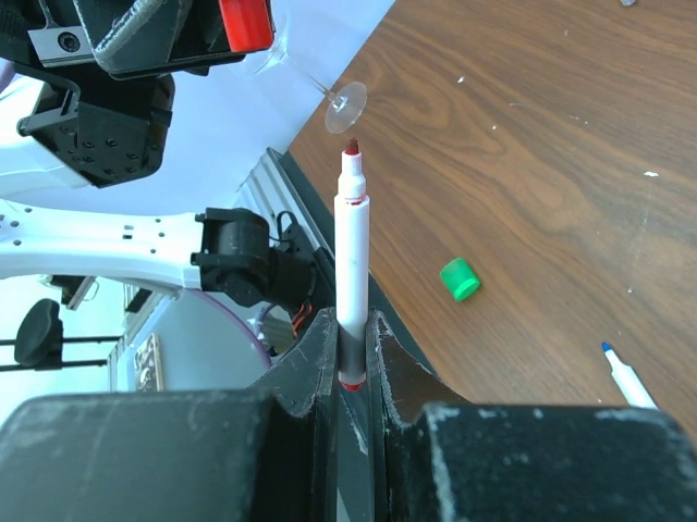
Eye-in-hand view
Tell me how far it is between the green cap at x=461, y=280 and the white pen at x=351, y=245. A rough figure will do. ~27 cm
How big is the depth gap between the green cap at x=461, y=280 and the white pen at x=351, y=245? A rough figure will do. ~26 cm
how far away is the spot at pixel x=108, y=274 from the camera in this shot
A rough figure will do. ~41 cm
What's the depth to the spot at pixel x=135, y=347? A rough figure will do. ~84 cm
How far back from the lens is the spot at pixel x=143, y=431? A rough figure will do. ~3 cm
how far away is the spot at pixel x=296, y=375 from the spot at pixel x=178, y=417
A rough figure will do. ~6 cm
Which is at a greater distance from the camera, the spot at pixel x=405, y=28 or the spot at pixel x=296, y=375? the spot at pixel x=405, y=28
